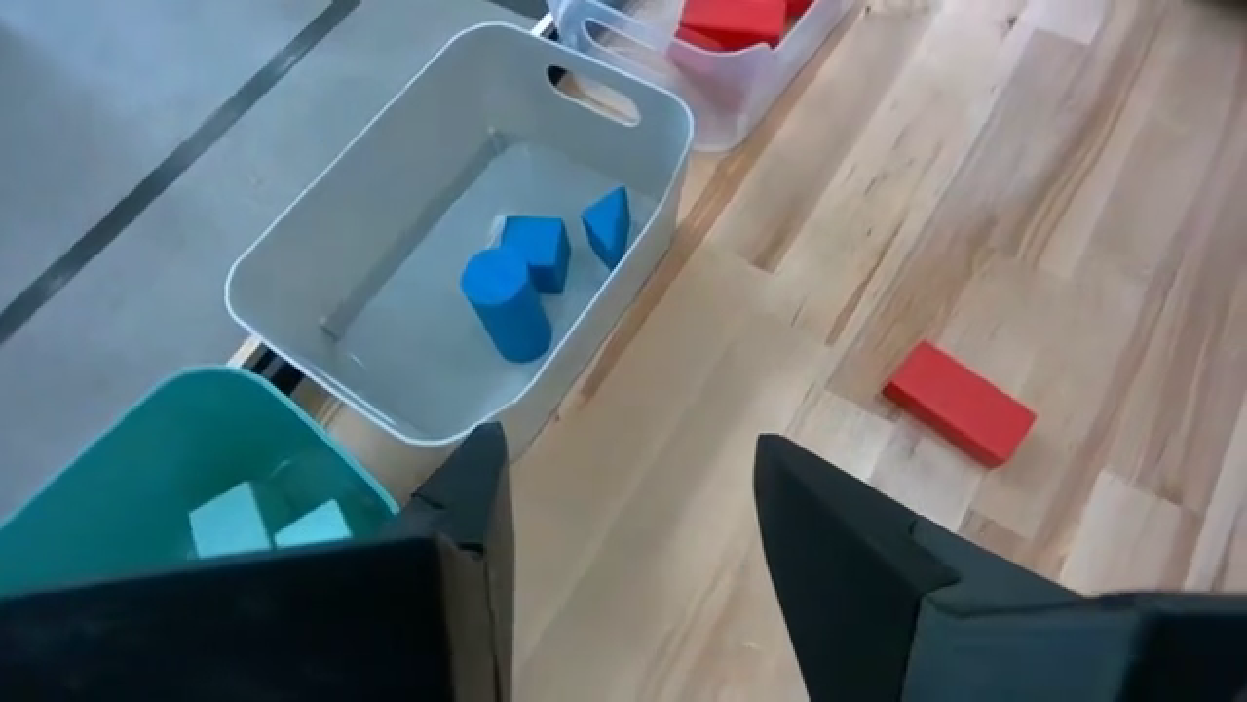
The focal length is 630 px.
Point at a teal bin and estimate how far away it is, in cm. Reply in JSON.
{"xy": [215, 431], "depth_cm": 27.7}
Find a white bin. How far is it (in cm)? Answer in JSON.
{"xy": [482, 147], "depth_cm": 36.7}
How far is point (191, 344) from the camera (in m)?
1.31
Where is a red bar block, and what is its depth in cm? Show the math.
Position in the image: (938, 389)
Endpoints: (940, 432), (979, 376)
Size in the image = √((979 − 940)² + (432 − 376)²) = 68 px
True size ≈ 3.2 cm
Distance = focal length × true size ÷ size in the image = 630 × 3.2 ÷ 68 = 29.6 cm
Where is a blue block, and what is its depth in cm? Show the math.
Position in the image: (495, 283)
Endpoints: (482, 321), (535, 288)
Size in the image = √((535 − 482)² + (321 − 288)²) = 62 px
True size ≈ 2.8 cm
Distance = focal length × true size ÷ size in the image = 630 × 2.8 ÷ 62 = 28.5 cm
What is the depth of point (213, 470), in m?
0.29
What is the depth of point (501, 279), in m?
0.28
